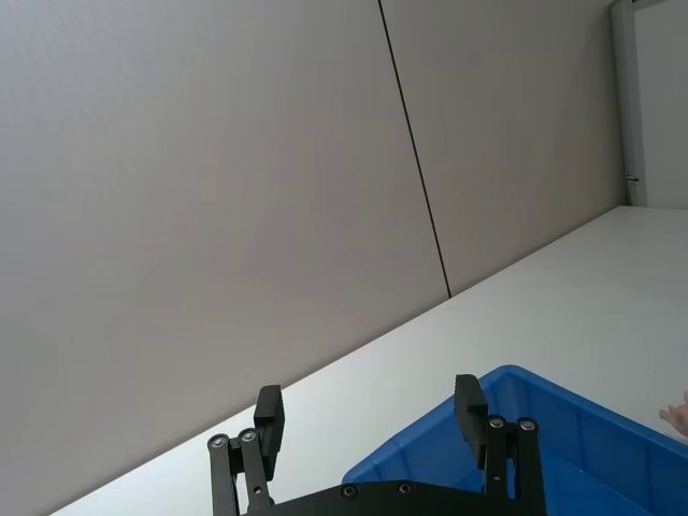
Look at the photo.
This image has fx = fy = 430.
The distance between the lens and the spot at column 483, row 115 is 62 cm.
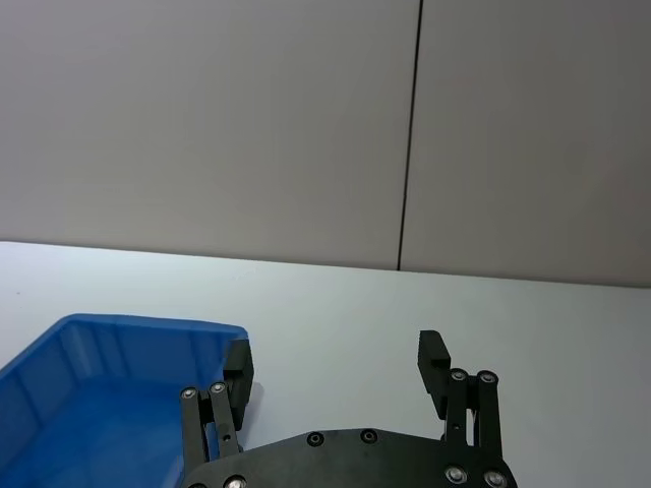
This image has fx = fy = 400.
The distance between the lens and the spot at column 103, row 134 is 56 cm.
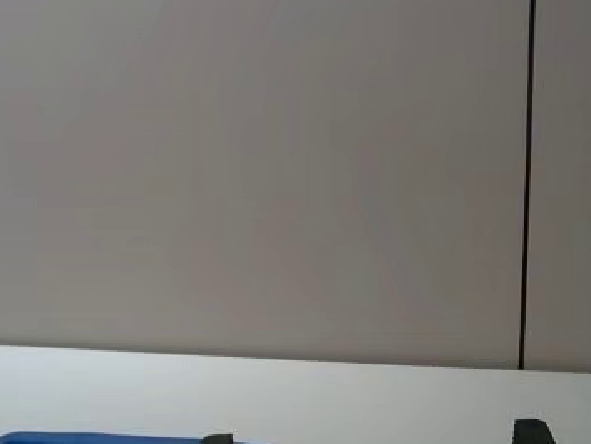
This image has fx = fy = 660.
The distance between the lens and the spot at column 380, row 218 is 57 cm.
